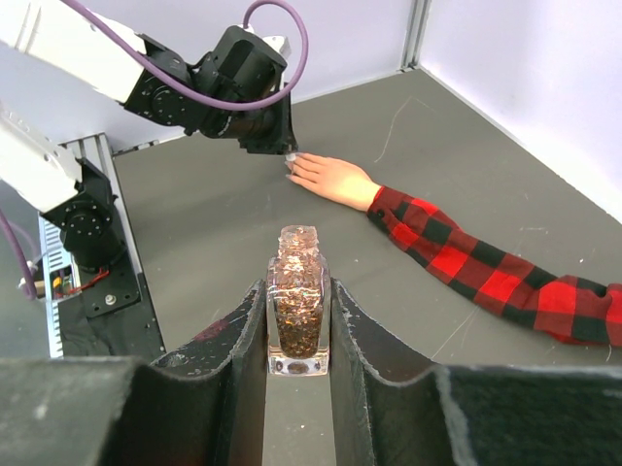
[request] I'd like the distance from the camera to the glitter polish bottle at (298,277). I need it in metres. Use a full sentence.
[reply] The glitter polish bottle at (298,277) appears at a camera distance of 0.118 metres.
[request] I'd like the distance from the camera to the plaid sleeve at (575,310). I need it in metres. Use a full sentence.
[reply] The plaid sleeve at (575,310) appears at a camera distance of 0.446 metres.
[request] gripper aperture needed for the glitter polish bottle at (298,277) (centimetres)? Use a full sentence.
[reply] The glitter polish bottle at (298,277) has a width of 1.9 centimetres.
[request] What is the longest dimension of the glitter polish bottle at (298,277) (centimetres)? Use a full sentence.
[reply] Taking its longest dimension, the glitter polish bottle at (298,277) measures about 4.9 centimetres.
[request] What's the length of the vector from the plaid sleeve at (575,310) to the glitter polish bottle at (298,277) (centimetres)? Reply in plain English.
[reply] Straight-line distance, the plaid sleeve at (575,310) to the glitter polish bottle at (298,277): 46.2 centimetres.
